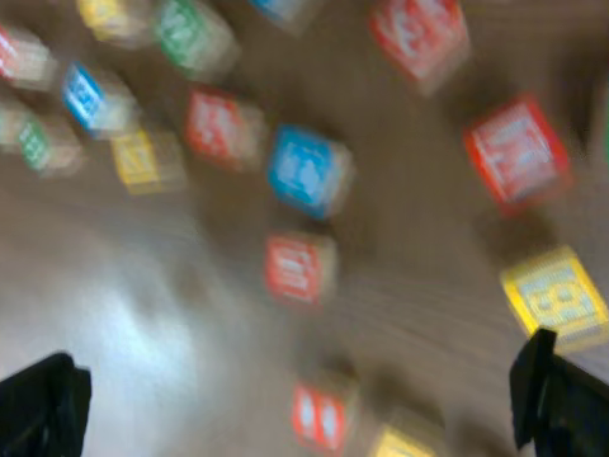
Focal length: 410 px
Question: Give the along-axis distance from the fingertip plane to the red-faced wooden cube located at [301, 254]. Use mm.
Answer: 129

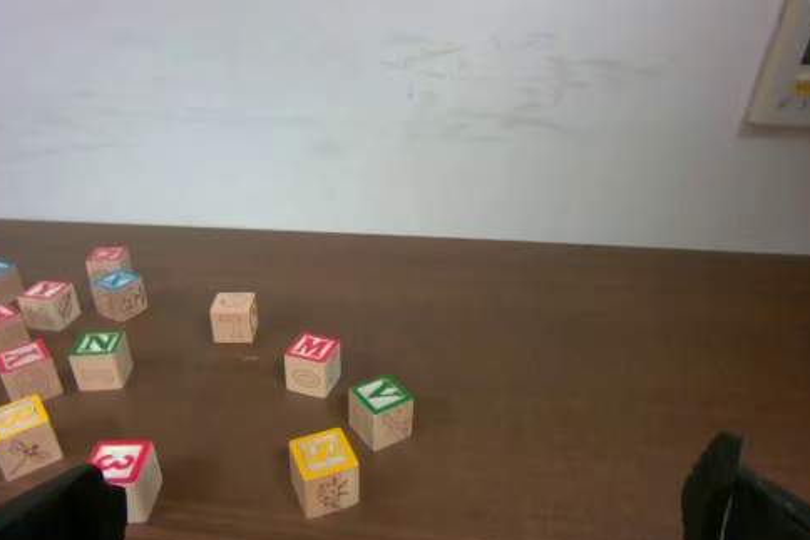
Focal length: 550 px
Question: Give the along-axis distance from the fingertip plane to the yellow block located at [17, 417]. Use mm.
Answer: 181

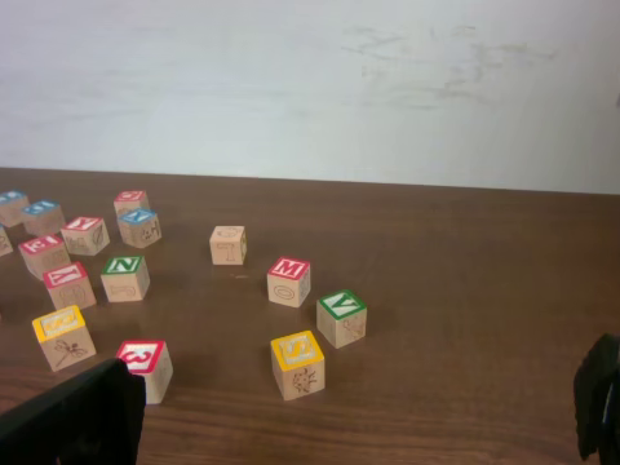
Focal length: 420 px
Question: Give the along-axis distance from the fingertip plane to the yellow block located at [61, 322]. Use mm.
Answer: 181

